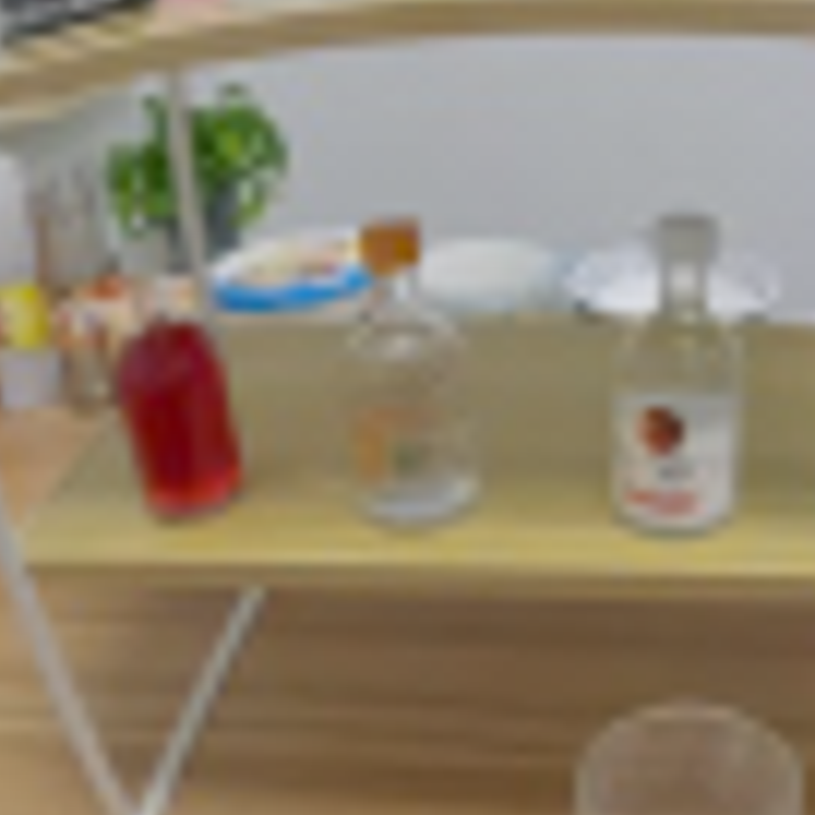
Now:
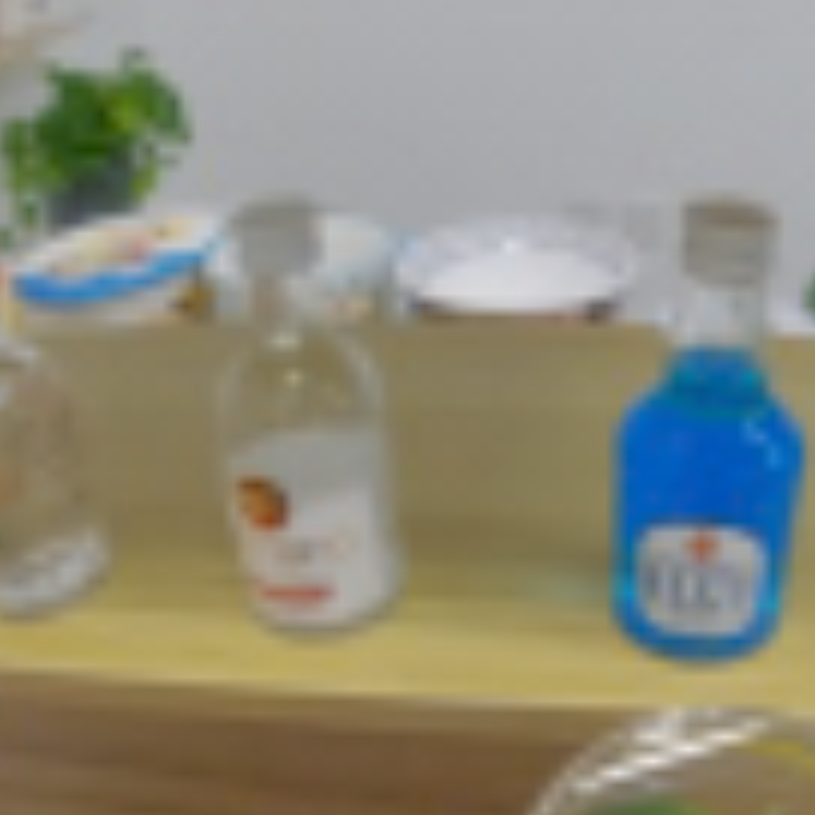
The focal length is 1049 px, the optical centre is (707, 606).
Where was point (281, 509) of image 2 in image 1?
[675, 433]
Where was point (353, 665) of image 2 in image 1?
[709, 555]
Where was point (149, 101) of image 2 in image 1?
[247, 134]
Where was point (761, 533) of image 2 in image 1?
out of view
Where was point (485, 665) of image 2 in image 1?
[807, 554]
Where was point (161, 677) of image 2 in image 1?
[557, 566]
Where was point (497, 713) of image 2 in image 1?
out of view
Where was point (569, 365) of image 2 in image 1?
[792, 355]
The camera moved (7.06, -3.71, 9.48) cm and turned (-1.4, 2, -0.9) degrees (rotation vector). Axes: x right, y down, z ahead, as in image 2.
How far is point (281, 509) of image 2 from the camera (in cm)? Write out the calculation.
Match in image 1: (675, 433)
Lens distortion: too large to triangulate
Depth by eye ≈ 20.8 cm
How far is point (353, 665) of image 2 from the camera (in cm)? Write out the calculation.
Match in image 1: (709, 555)
Lens distortion: too large to triangulate
Depth by eye ≈ 23.0 cm
